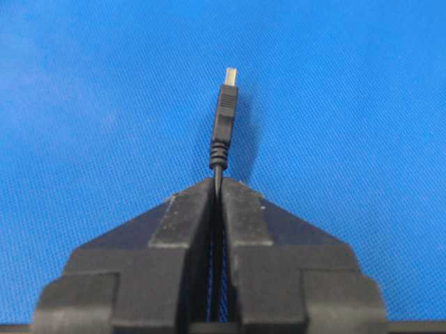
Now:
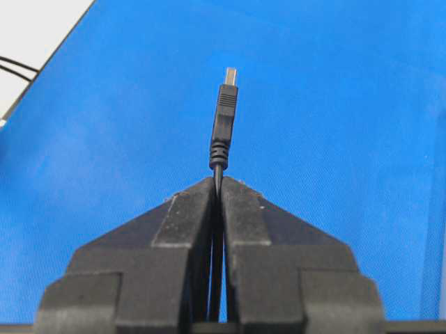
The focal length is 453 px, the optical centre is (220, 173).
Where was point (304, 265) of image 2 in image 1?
on the gripper
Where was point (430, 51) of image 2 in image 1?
out of view
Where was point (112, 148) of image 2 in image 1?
[70, 48]
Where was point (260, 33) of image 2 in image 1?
out of view
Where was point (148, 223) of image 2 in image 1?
on the gripper
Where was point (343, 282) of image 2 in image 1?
on the gripper
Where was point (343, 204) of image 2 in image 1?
[390, 117]
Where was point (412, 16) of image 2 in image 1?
out of view
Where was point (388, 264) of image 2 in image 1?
out of view
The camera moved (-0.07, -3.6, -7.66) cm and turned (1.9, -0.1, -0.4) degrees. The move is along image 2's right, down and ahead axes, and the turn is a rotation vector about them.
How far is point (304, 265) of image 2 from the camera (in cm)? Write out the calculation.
Match in image 1: it moves with the camera, so can't triangulate
Depth by eye ≈ 8.6 cm
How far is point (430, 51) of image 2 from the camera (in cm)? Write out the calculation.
Match in image 1: out of view, so can't triangulate
Depth by eye ≈ 34.4 cm
